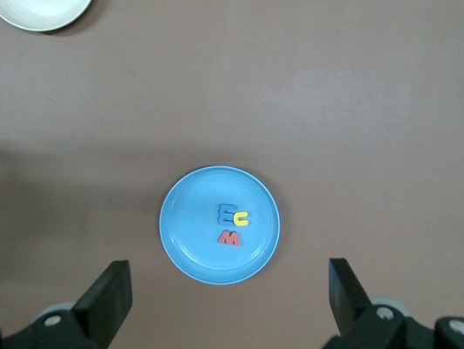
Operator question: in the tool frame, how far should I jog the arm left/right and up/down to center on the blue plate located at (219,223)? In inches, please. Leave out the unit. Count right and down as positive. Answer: (-1.7, 4.9)
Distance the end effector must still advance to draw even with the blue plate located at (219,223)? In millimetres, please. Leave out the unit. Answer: 390
